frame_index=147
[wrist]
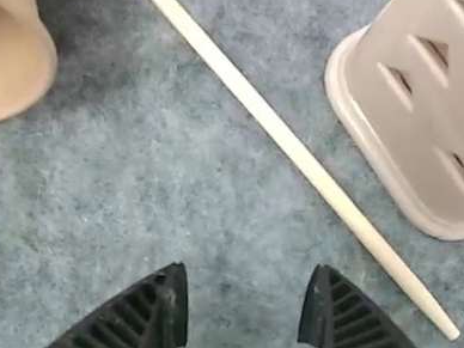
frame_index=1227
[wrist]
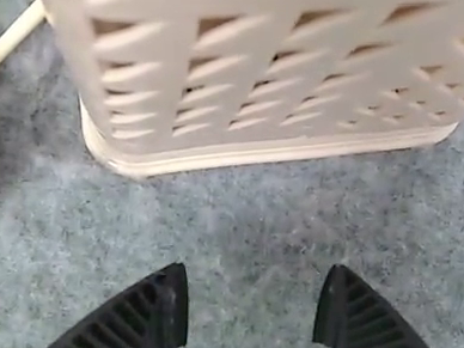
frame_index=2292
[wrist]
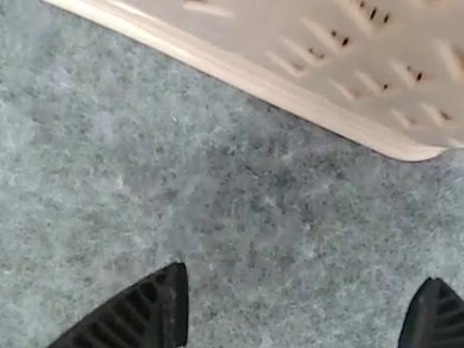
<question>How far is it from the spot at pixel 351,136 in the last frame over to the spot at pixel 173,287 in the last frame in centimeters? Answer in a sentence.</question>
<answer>Taking depth into account, the spot at pixel 351,136 in the last frame and the spot at pixel 173,287 in the last frame are 7.1cm apart.</answer>
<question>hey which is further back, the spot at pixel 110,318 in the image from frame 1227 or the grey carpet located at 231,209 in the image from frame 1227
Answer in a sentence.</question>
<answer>Of the pair the spot at pixel 110,318 in the image from frame 1227 and the grey carpet located at 231,209 in the image from frame 1227, the one farther out is the grey carpet located at 231,209 in the image from frame 1227.</answer>
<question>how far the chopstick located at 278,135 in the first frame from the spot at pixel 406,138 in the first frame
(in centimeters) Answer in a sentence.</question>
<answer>distance from the chopstick located at 278,135 in the first frame to the spot at pixel 406,138 in the first frame is roughly 3.6cm</answer>
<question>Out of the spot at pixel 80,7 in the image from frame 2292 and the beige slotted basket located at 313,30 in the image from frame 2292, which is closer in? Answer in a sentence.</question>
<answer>Between the spot at pixel 80,7 in the image from frame 2292 and the beige slotted basket located at 313,30 in the image from frame 2292, the one more in the foreground is the beige slotted basket located at 313,30 in the image from frame 2292.</answer>
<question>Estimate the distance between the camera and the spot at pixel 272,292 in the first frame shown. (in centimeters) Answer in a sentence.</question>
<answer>The camera is separated from the spot at pixel 272,292 in the first frame shown by 14.9cm.</answer>
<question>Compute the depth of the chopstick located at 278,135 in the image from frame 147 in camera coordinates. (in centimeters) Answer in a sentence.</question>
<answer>The camera is separated from the chopstick located at 278,135 in the image from frame 147 by 15.8cm.</answer>
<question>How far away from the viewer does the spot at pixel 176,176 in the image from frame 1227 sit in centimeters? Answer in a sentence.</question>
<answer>The spot at pixel 176,176 in the image from frame 1227 lies at roughly 19.2cm from the camera.</answer>
